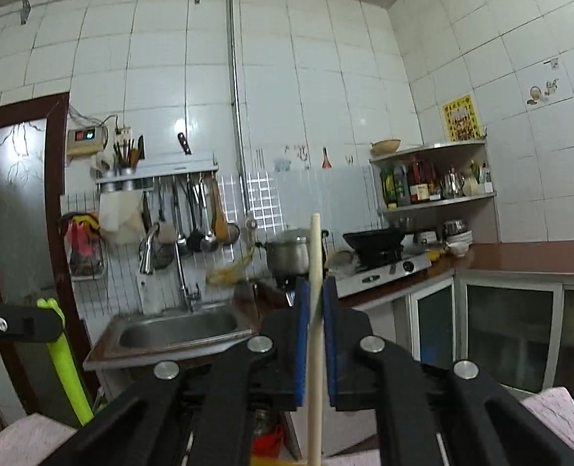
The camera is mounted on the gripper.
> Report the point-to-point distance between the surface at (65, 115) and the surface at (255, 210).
around 4 ft
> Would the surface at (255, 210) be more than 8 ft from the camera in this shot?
no
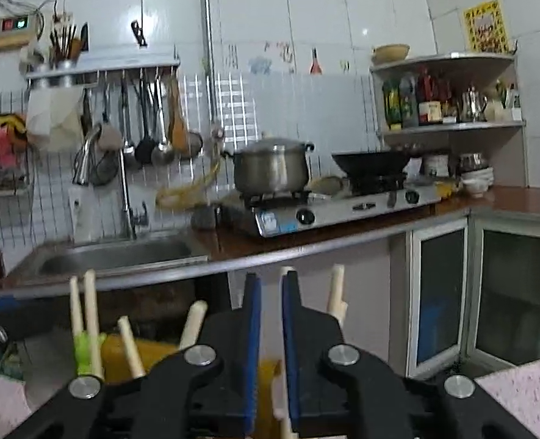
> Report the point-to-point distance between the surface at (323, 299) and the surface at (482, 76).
around 5 ft
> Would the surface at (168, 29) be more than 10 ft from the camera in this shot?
no
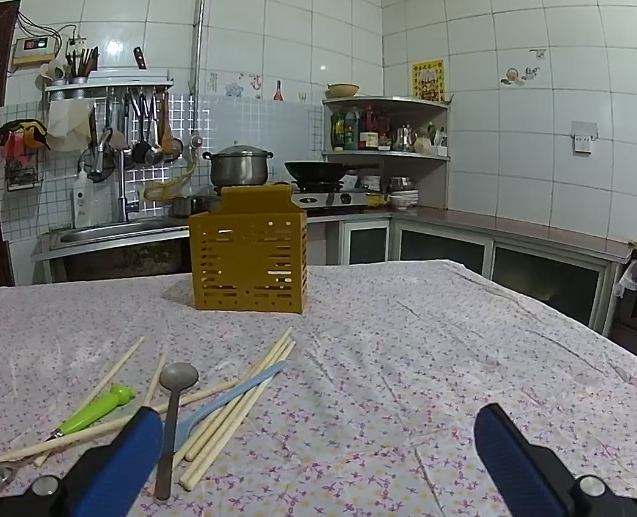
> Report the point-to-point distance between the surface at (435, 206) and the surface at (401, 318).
around 6 ft
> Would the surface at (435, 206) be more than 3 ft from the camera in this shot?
yes
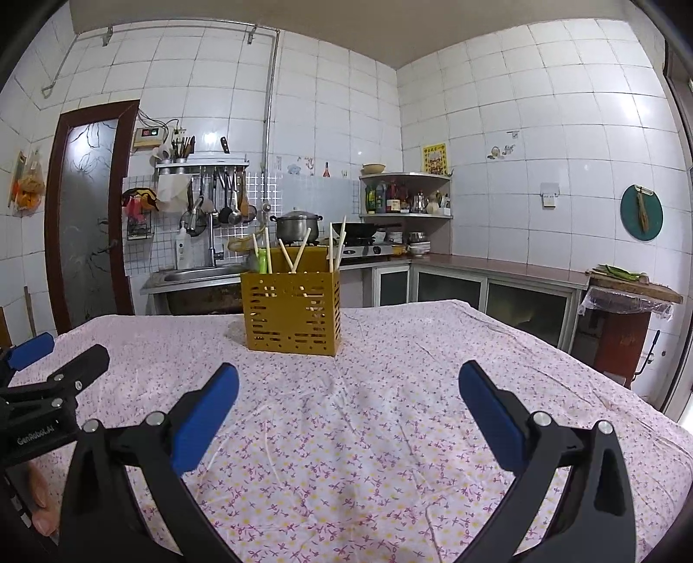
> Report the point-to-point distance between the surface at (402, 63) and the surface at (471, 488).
around 10 ft
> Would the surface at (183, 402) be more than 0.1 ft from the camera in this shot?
yes
